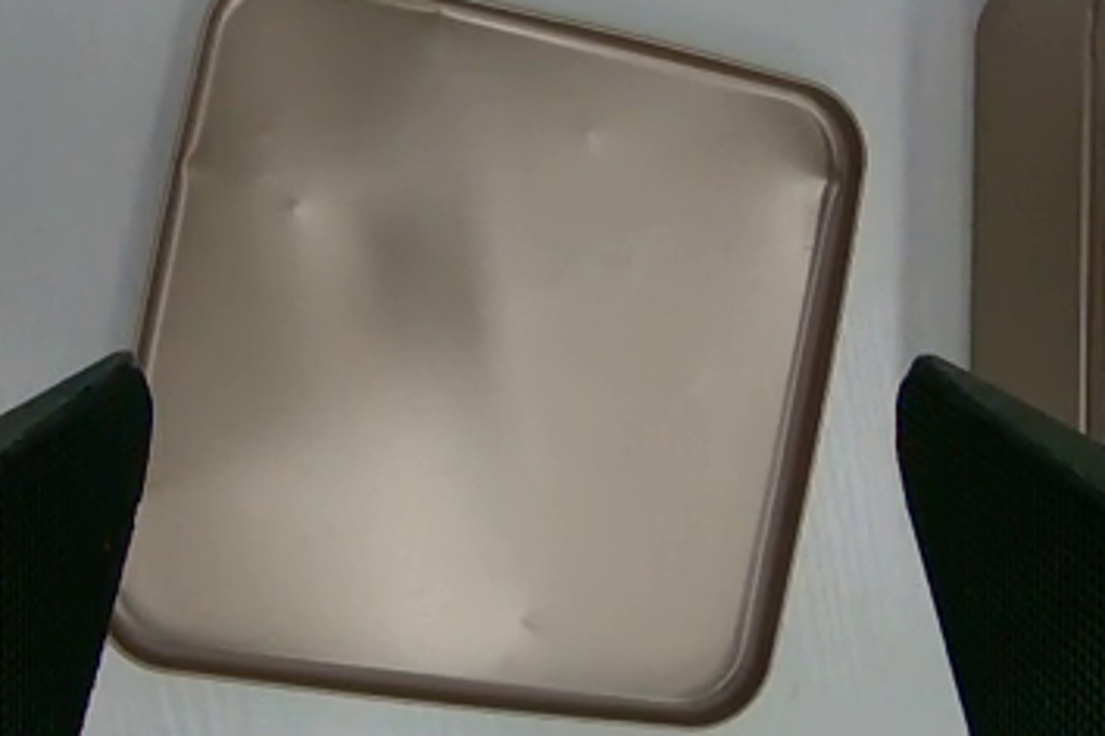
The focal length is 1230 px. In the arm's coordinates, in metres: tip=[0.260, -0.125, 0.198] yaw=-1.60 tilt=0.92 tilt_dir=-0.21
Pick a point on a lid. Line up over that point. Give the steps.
Lid: at (488, 363)
Going straight down, the gripper lands at: (375, 320)
Error right in the image: about 0.030 m
Error up in the image: about -0.012 m
Image right, in the arm's axes = (cos(yaw), sin(yaw)) = (cos(-1.60), sin(-1.60)) = (-0.029, -1.000)
Image up, in the arm's axes = (-sin(yaw), cos(yaw)) = (1.000, -0.029)
Move = error right * image right + error up * image up = 0.030 * (-0.029, -1.000) + (-0.012) * (1.000, -0.029) = (-0.013, -0.030) m
Target = tip + move = (0.260, -0.125) + (-0.013, -0.030) = (0.247, -0.155) m
Distance to move = sqrt((-0.013)^2 + (-0.030)^2) = 0.033 m
Lined up before moving (within 0.02 m)? 0.033 >= 0.02, so no
